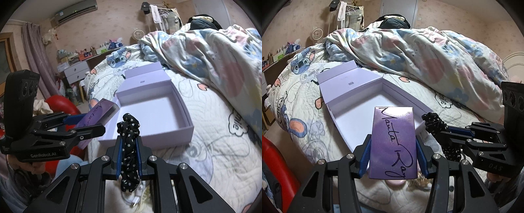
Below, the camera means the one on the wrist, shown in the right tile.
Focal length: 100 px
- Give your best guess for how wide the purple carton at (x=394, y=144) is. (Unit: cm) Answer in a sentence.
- From the image, the width of the purple carton at (x=394, y=144) is estimated at 4.8 cm.
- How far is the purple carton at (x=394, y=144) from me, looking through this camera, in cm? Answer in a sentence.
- The distance between the lens and the purple carton at (x=394, y=144) is 10.2 cm.
